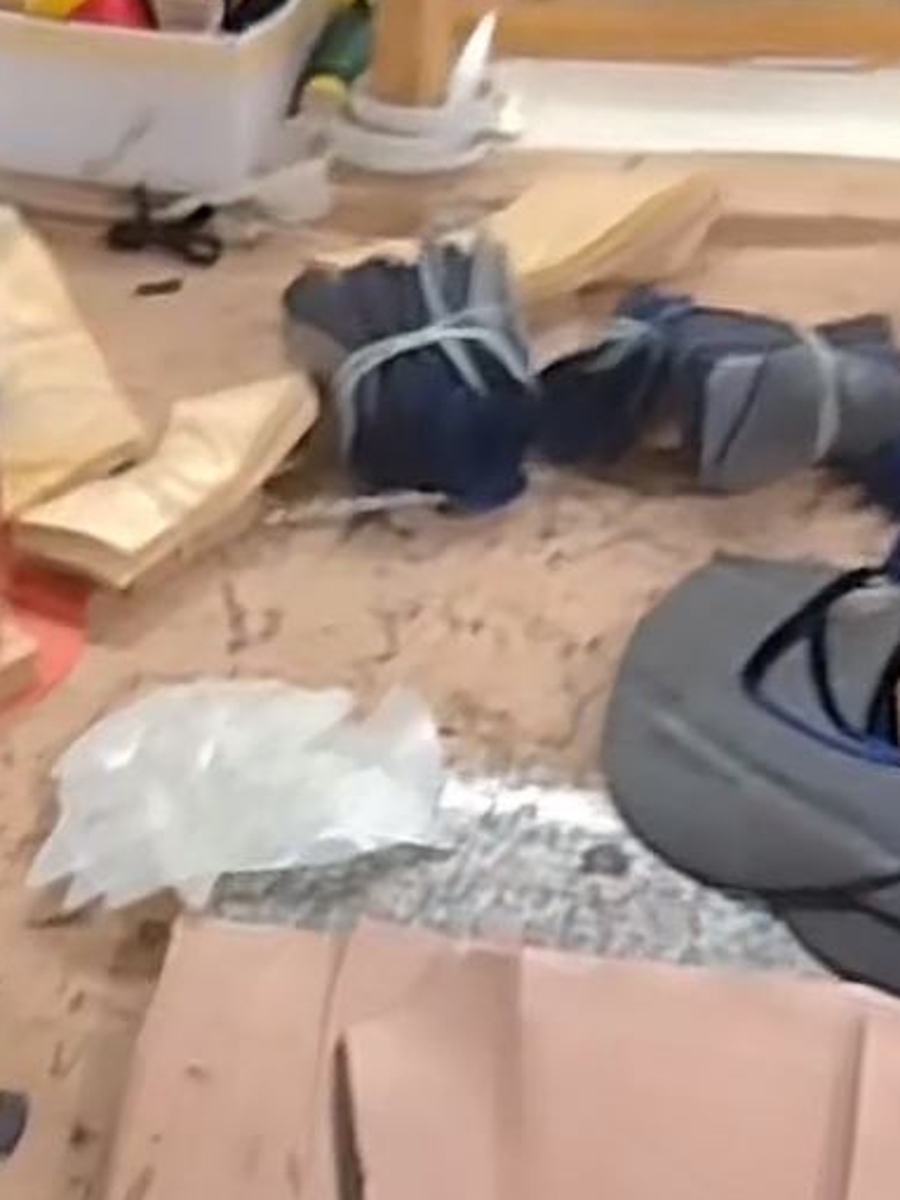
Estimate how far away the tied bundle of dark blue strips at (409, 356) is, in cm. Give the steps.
Edges: (455, 235), (457, 510)
Physical size ≈ 12.7 cm
Apparent size = sqrt((457 - 455)^2 + (510 - 235)^2) = 275 px
Focal length ≈ 1680 px
Depth = focal length * physical size / apparent size = 1680 * 12.7 / 275 = 77.6 cm
